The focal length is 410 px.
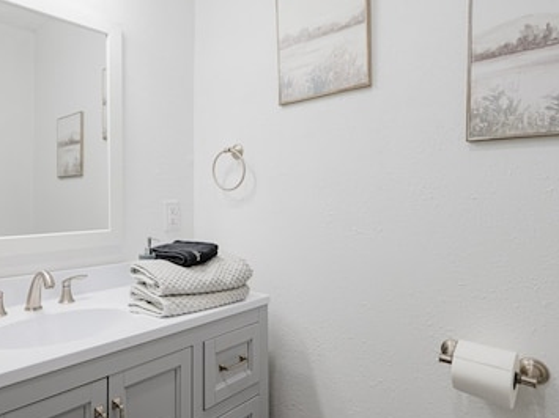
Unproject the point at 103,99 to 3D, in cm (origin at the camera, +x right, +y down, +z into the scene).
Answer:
(-63, -39, 137)

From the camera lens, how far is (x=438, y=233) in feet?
4.09

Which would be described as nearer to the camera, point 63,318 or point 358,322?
point 63,318

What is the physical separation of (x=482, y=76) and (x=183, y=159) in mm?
1055

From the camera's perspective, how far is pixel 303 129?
1456mm

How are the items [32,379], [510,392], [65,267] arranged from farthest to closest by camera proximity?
[65,267], [510,392], [32,379]

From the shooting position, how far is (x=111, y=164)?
4.57 ft

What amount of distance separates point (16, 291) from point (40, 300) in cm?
9

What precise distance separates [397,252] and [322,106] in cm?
52

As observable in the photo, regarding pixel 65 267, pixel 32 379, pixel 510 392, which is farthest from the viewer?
pixel 65 267

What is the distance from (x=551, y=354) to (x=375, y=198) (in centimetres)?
54

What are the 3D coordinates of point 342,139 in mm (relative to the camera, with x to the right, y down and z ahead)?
(185, -226, 1384)

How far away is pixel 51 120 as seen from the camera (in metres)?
1.24

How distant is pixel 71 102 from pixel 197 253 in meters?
0.68

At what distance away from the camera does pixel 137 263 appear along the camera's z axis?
47.4 inches

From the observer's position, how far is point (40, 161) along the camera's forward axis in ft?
3.97

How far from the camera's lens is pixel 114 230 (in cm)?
140

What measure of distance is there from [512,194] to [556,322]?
1.01 ft

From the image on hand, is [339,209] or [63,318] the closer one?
[63,318]

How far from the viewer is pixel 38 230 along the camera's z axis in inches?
47.0

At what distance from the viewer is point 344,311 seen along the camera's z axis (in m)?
1.40

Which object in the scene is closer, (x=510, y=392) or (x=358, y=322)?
(x=510, y=392)

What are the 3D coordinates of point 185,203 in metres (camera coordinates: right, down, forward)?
(-0.41, -0.02, 1.71)
